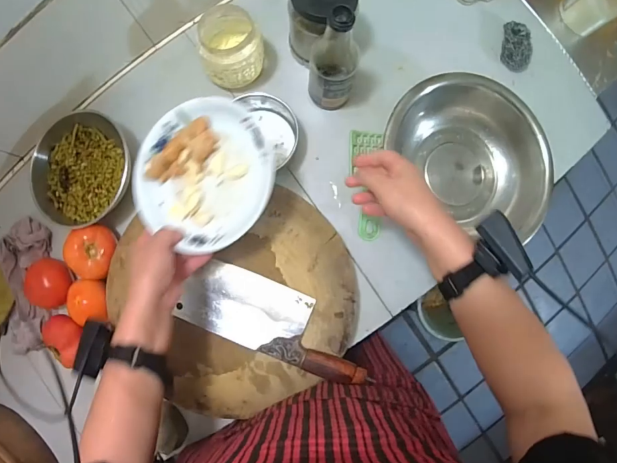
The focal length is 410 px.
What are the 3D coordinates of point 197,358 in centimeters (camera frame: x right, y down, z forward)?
(-16.5, 19.0, 58.1)

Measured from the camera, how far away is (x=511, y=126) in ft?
1.93

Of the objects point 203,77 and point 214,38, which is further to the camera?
point 203,77

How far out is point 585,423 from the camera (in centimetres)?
29.4

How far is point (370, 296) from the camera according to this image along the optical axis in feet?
2.10

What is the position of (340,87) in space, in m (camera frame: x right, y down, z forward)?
(0.047, -0.206, 0.567)

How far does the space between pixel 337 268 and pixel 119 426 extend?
0.36 m

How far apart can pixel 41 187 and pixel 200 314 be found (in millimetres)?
347

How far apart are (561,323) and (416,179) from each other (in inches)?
58.99

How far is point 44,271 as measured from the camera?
571 mm

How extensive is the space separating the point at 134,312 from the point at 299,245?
25.6cm

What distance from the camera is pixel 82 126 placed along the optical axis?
61.0cm

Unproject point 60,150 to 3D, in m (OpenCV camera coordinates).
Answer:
(-0.415, -0.139, 0.594)

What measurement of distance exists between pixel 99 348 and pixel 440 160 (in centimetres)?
57.3

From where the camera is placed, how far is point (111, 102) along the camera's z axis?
0.67m

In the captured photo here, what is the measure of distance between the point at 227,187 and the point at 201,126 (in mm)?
88

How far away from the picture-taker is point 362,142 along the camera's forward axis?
63.4 centimetres

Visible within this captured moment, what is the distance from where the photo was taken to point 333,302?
0.58 meters

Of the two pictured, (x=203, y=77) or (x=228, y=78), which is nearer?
(x=228, y=78)

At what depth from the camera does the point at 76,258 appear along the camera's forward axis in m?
0.56
